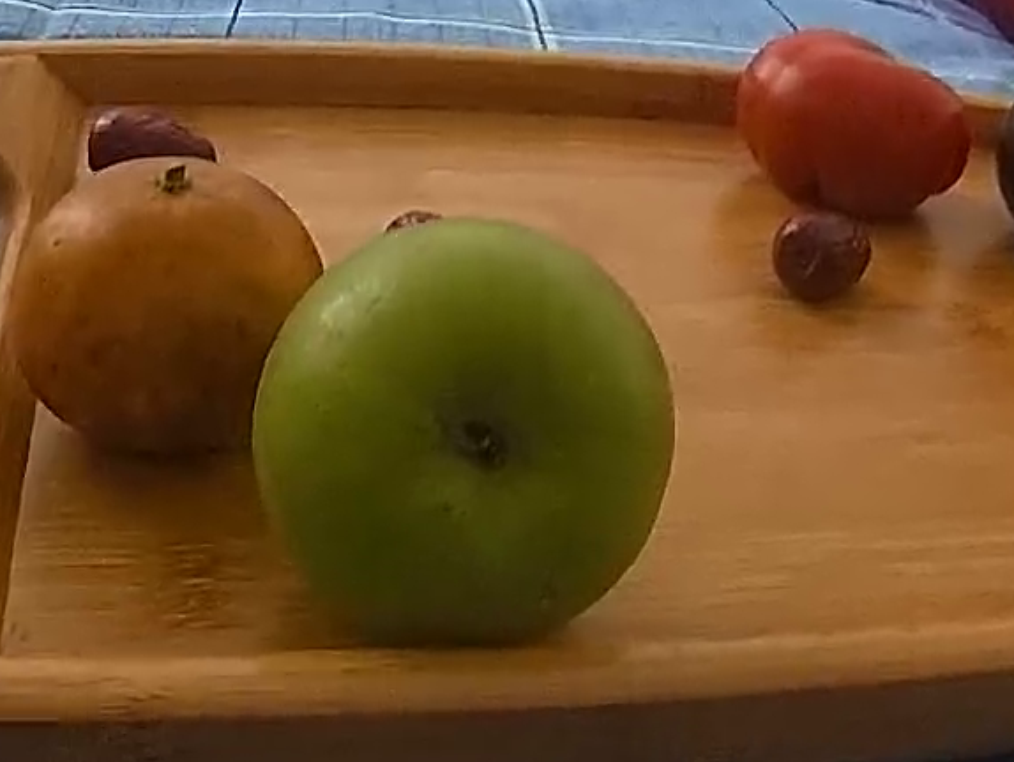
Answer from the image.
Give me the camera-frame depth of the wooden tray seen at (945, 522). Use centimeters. 22.2 cm
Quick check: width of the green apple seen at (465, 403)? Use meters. 0.055 m
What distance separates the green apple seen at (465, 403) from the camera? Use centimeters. 16.1 cm
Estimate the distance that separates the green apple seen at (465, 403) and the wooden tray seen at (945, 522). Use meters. 0.116 m
